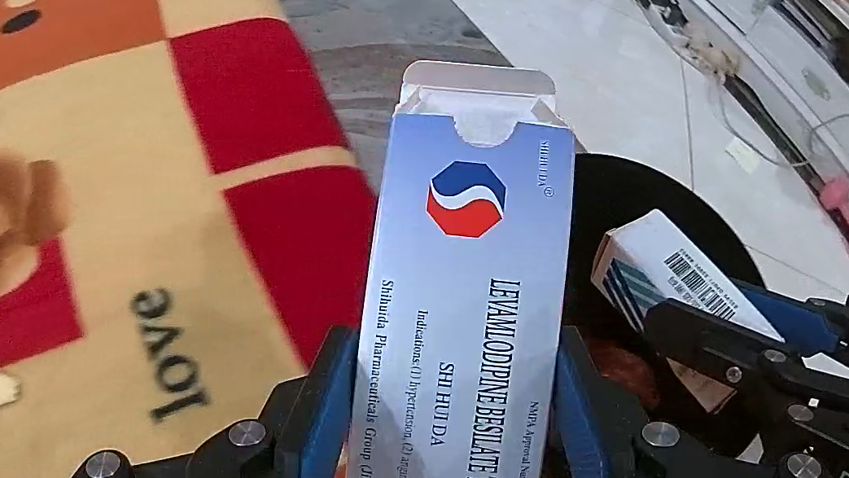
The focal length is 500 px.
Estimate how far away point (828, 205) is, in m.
1.140
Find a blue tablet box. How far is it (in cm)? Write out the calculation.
Position in the image: (464, 332)
Opposite edges: (364, 302), (560, 327)
Size in pixels = √((560 - 364)² + (327 - 302)²) = 198 px
True size ≈ 4.3 cm
Distance from the camera = focal length · true size / size in pixels = 500 · 4.3 / 198 = 10.9 cm
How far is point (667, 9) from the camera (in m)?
1.415
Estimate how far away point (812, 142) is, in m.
1.178
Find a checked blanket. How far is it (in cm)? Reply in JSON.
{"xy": [77, 80], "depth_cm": 22.8}
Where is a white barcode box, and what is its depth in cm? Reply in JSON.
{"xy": [671, 271], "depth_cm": 15.3}
